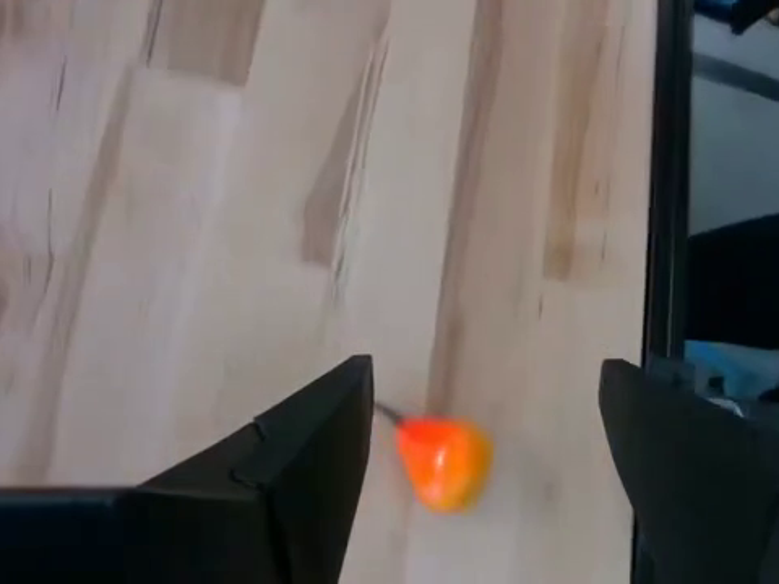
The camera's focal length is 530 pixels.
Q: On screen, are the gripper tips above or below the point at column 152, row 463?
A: Above
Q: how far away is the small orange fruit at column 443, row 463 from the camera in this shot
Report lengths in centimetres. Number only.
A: 18.2
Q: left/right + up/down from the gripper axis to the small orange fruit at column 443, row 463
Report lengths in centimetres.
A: left by 0.8 and down by 6.1
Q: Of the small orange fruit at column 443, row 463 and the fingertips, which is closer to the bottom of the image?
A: The small orange fruit at column 443, row 463
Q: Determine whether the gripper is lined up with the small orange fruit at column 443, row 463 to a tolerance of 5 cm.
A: No
